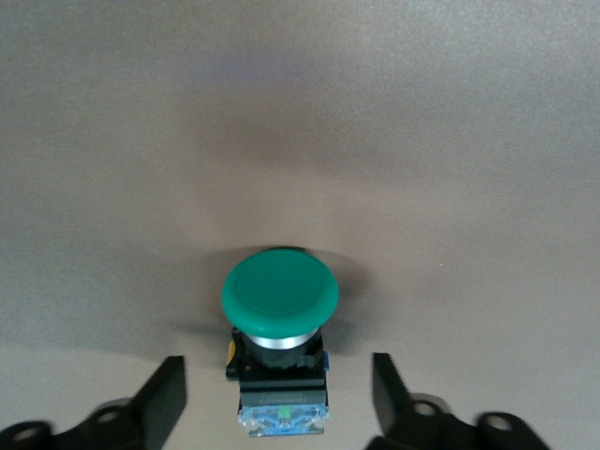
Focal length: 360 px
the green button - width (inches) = 1.5
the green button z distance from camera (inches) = 4.7
